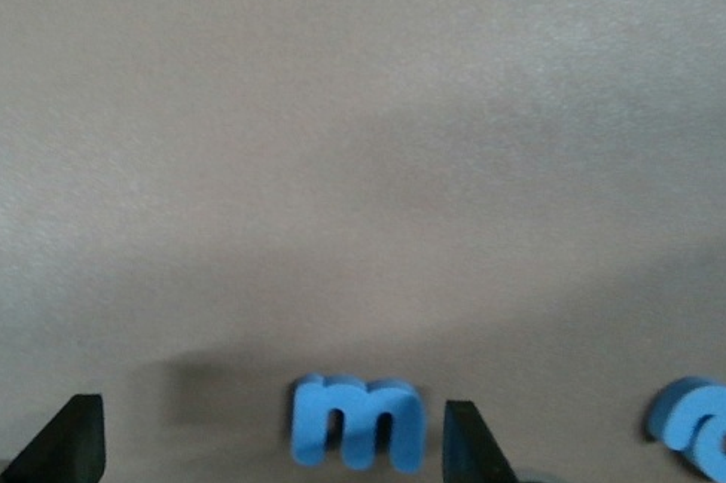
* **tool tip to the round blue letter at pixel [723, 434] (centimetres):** 12.4
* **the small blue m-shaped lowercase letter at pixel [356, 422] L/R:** right
